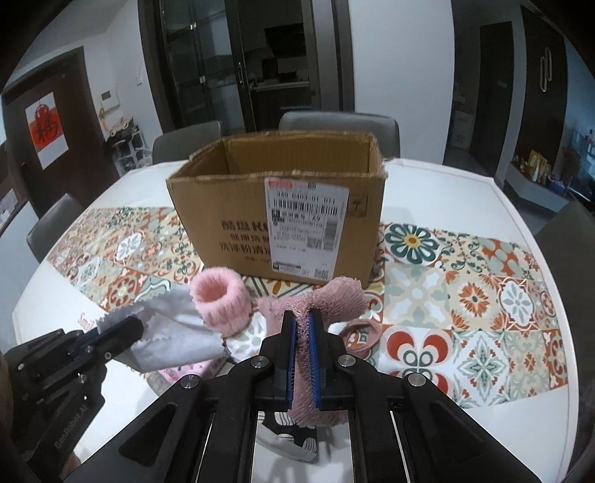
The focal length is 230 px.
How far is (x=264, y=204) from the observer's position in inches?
8.16

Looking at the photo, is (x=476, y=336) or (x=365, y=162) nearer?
(x=476, y=336)

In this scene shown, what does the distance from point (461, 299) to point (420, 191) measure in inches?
10.57

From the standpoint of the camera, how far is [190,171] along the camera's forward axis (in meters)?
0.26

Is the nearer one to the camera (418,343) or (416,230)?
(418,343)

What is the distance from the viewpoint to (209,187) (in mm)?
205

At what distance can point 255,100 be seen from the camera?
283.4 cm

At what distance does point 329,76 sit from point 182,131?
1003 millimetres

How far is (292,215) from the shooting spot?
211 mm

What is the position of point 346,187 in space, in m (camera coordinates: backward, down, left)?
(-0.177, -0.055, -0.037)

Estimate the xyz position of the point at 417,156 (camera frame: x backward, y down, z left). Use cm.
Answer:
(-120.3, -62.0, -72.7)

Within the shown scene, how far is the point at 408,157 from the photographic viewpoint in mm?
1231

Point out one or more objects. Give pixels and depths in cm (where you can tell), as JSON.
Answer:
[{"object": "black-and-white sock", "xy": [290, 435], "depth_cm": 13.4}, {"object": "open cardboard box", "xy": [283, 208], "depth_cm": 20.7}, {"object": "fluffy pink ring-shaped sock", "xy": [221, 297]}, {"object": "patterned tile-print runner", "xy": [465, 282], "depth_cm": 26.0}, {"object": "dusty pink towel", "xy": [335, 294], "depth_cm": 12.8}]

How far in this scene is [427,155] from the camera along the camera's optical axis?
1174mm

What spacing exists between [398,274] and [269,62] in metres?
3.84

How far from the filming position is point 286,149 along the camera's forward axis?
302 millimetres

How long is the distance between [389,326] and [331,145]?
242 millimetres

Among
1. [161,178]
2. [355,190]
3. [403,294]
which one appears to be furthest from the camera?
[161,178]
